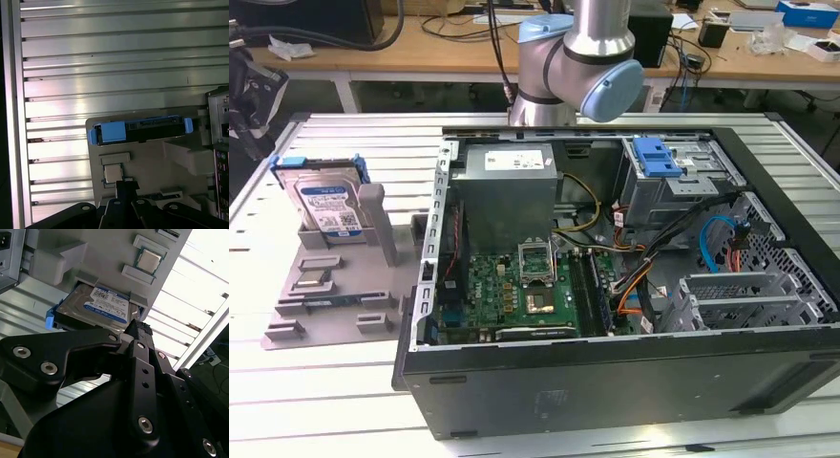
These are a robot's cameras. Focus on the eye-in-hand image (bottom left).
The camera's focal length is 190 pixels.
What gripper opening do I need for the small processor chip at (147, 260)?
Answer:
About 0.032 m, judging by the image.
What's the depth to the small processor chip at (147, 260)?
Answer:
Looks like 0.300 m.
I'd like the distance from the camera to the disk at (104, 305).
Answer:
Looks like 0.262 m.
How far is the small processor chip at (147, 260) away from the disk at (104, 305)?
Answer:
Somewhere around 0.110 m.
